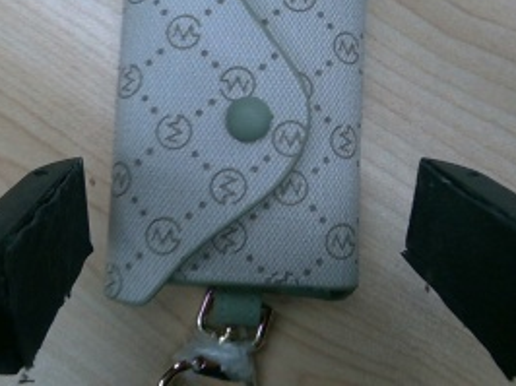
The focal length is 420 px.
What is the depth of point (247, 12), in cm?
9.9
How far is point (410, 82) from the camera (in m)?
0.125
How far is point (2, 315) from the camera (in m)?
0.062
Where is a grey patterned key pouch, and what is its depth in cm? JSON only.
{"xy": [235, 206], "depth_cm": 9.5}
